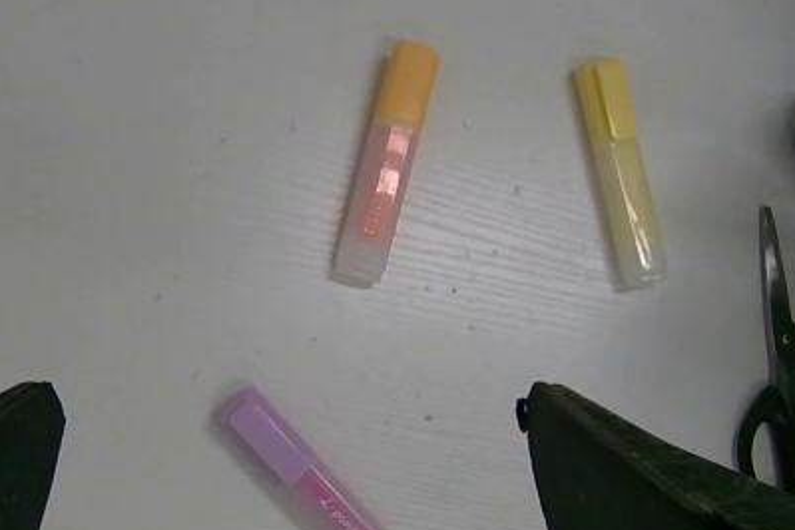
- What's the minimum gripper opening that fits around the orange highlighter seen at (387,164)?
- 2.5 cm
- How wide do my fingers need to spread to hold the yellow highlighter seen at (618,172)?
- 2.4 cm
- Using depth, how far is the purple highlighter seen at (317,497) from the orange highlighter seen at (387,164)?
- 15.5 cm
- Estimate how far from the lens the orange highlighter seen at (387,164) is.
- 36.5 cm
